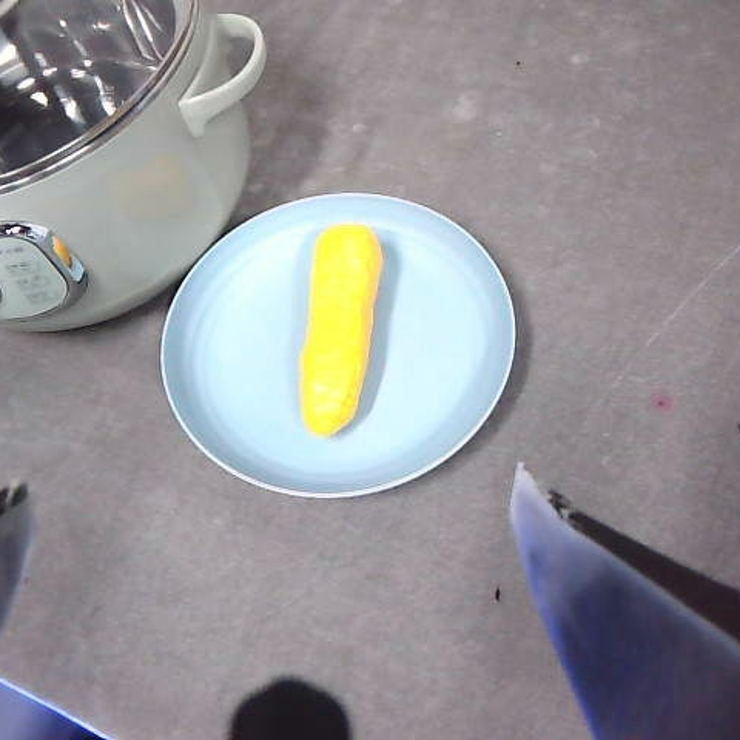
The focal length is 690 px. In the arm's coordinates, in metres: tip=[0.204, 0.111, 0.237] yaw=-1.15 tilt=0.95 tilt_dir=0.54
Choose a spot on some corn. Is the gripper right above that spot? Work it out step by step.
Corn: at (343, 327)
Where the gripper would land: (353, 686)
Error right in the image ~ 0.007 m
Error up in the image ~ 0.171 m
Image right, in the arm's axes = (cos(yaw), sin(yaw)) = (cos(-1.15), sin(-1.15)) = (0.408, -0.913)
Image up, in the arm's axes = (-sin(yaw), cos(yaw)) = (0.913, 0.408)
Move = error right * image right + error up * image up = 0.007 * (0.408, -0.913) + 0.171 * (0.913, 0.408) = (0.159, 0.063) m
Target = tip + move = (0.204, 0.111) + (0.159, 0.063) = (0.363, 0.174) m
Distance to move = sqrt(0.159**2 + 0.063**2) = 0.171 m
Lined up (within 0.02 m)? 0.171 >= 0.02, so no
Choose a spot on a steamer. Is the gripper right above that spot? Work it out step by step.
Steamer: at (161, 185)
Where the gripper would land: (353, 686)
Error right in the image ~ -0.084 m
Error up in the image ~ 0.236 m
Image right, in the arm's axes = (cos(yaw), sin(yaw)) = (cos(-1.15), sin(-1.15)) = (0.408, -0.913)
Image up, in the arm's axes = (-sin(yaw), cos(yaw)) = (0.913, 0.408)
Move = error right * image right + error up * image up = -0.084 * (0.408, -0.913) + 0.236 * (0.913, 0.408) = (0.181, 0.173) m
Target = tip + move = (0.204, 0.111) + (0.181, 0.173) = (0.385, 0.284) m
Distance to move = sqrt(0.181**2 + 0.173**2) = 0.250 m
Lined up (within 0.02 m)? 0.250 >= 0.02, so no
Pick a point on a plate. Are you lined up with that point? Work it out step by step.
Plate: at (238, 355)
Where the gripper would land: (353, 686)
Error right in the image ~ -0.057 m
Error up in the image ~ 0.180 m
Image right, in the arm's axes = (cos(yaw), sin(yaw)) = (cos(-1.15), sin(-1.15)) = (0.408, -0.913)
Image up, in the arm's axes = (-sin(yaw), cos(yaw)) = (0.913, 0.408)
Move = error right * image right + error up * image up = -0.057 * (0.408, -0.913) + 0.180 * (0.913, 0.408) = (0.141, 0.125) m
Target = tip + move = (0.204, 0.111) + (0.141, 0.125) = (0.345, 0.236) m
Distance to move = sqrt(0.141**2 + 0.125**2) = 0.188 m
Lined up (within 0.02 m)? 0.188 >= 0.02, so no
